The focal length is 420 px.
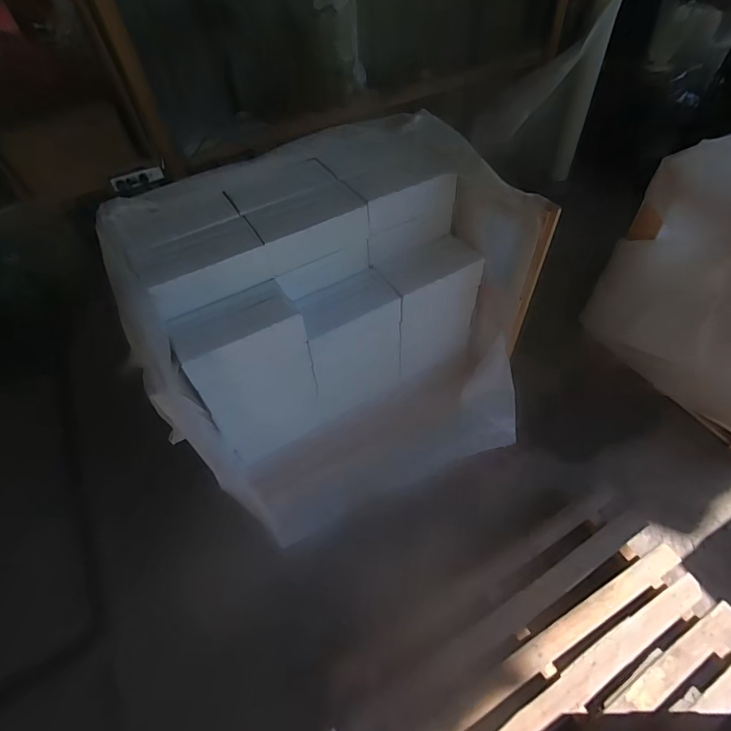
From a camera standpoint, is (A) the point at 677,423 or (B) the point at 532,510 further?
(A) the point at 677,423

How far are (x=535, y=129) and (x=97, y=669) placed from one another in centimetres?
314.1

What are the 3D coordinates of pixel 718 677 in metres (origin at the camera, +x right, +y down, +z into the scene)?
(0.897, 0.793, 1.056)

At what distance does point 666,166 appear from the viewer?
4.291ft

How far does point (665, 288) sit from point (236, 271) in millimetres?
1440

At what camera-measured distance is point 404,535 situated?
1378mm

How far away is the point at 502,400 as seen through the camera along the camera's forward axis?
1.46 meters

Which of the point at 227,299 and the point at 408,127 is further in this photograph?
the point at 408,127

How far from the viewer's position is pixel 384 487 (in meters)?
1.42

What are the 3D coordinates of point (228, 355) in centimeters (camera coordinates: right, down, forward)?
(-37.2, -2.7, 112.3)

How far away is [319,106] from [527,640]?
2307mm

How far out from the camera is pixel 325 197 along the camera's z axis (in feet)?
4.41

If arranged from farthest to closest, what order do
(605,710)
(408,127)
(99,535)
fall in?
1. (99,535)
2. (408,127)
3. (605,710)

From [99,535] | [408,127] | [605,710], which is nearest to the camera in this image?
[605,710]

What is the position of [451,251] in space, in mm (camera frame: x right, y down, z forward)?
(292, -390, 1413)

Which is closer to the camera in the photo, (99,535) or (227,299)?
(227,299)

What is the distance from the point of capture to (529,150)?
2358 mm

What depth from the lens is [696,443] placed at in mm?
1486

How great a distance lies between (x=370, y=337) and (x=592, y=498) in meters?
0.86

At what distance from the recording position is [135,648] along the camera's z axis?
148.6 cm

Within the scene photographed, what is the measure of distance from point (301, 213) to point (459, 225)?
1.713 ft

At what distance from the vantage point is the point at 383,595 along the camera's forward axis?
130.7 centimetres

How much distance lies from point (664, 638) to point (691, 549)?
0.981 ft
